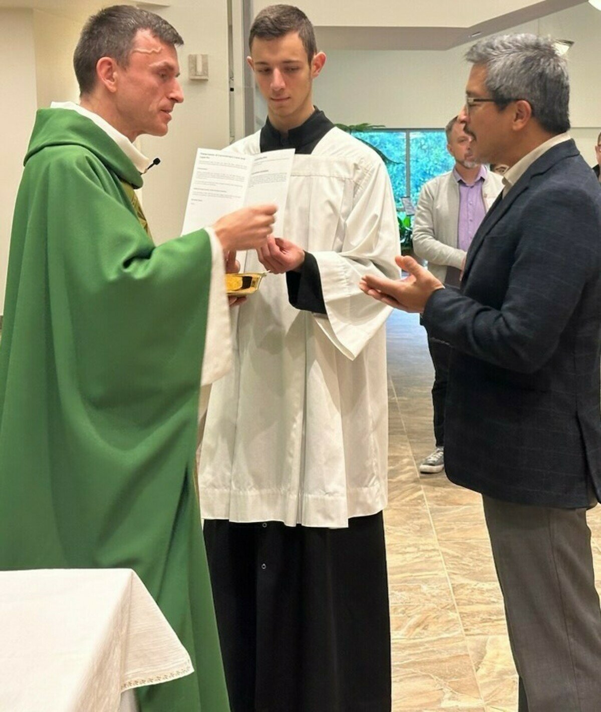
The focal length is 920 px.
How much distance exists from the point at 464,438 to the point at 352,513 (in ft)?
1.55

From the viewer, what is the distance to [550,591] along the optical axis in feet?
6.57

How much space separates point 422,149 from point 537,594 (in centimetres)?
1335

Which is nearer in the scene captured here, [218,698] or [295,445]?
[218,698]

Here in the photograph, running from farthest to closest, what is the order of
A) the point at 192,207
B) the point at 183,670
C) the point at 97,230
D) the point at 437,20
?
1. the point at 437,20
2. the point at 192,207
3. the point at 97,230
4. the point at 183,670

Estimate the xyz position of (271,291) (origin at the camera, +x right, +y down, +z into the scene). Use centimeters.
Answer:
(-7, -17, 239)

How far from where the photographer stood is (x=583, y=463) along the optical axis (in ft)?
6.43

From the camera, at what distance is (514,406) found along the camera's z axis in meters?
1.97

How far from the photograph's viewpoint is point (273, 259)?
2186 mm

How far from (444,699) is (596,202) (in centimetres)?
170

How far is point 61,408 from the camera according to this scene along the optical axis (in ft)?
5.84

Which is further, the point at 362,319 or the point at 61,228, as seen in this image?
the point at 362,319

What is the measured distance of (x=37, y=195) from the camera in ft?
5.86

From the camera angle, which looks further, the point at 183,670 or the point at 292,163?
the point at 292,163

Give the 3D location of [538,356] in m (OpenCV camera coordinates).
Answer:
(0.48, 0.00, 1.86)

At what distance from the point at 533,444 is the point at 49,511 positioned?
1.00 metres

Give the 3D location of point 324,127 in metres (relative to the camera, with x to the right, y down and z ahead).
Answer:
(0.06, -0.60, 2.43)

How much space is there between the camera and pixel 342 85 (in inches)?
550

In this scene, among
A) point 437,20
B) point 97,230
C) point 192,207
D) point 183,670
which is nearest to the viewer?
point 183,670

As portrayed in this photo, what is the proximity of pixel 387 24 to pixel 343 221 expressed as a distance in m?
4.21

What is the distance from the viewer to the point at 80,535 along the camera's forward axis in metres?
1.79

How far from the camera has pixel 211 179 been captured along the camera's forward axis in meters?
2.22

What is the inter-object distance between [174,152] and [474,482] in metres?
4.00
